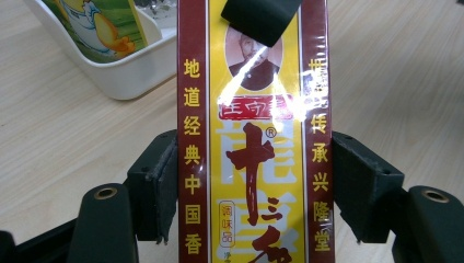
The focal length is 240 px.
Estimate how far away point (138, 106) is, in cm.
21.8
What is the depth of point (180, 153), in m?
0.079
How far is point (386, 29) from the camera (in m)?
0.314
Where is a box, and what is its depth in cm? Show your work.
Pixel: (255, 127)
Opposite edges: (179, 132), (331, 130)
Apparent size = sqrt((331 - 179)^2 + (132 - 130)^2) = 152 px
Physical size ≈ 5.2 cm
Depth = focal length * physical size / apparent size = 240 * 5.2 / 152 = 8.2 cm
